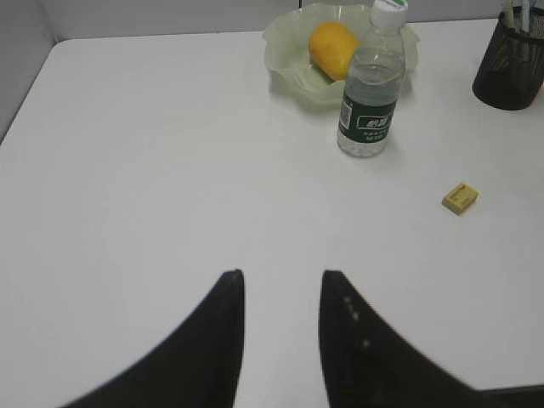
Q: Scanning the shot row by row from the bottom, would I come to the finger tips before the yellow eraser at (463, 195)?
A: Yes.
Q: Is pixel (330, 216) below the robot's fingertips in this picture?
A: No.
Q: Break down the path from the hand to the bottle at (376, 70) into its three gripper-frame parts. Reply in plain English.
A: I can touch the bottle at (376, 70) with my fingertips by moving 9.8 cm right, 3.7 cm up and 32.8 cm forward.
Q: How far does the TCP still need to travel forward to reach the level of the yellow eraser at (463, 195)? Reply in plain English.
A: Looking down the gripper's axis, the fingertips are behind the yellow eraser at (463, 195) by 30.8 cm.
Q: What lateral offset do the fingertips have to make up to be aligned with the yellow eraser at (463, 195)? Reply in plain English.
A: The sideways correction needed to align the end effector with the yellow eraser at (463, 195) is 19.4 cm right.
